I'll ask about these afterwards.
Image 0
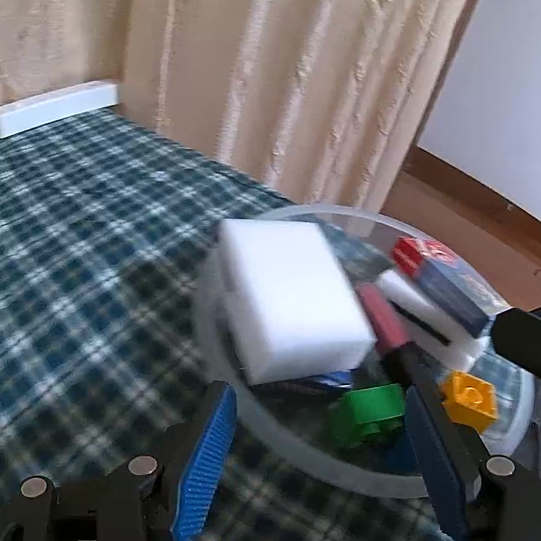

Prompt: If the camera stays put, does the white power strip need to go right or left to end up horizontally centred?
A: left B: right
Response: B

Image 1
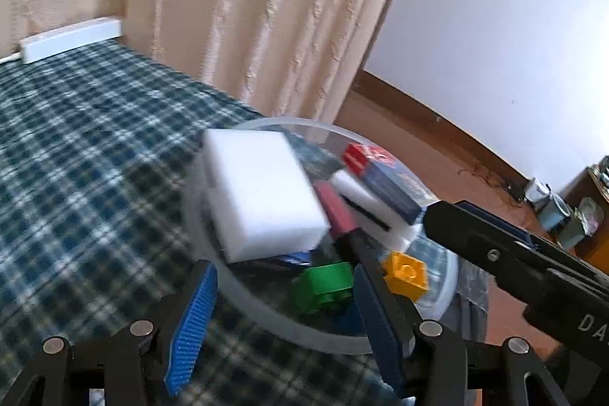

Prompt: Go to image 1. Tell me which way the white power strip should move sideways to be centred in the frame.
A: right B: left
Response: A

